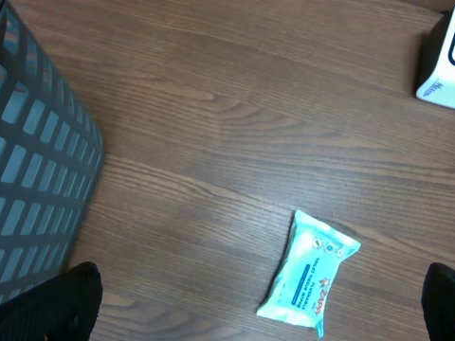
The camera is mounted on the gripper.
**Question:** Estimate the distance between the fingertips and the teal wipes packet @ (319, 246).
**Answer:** 11.6 inches

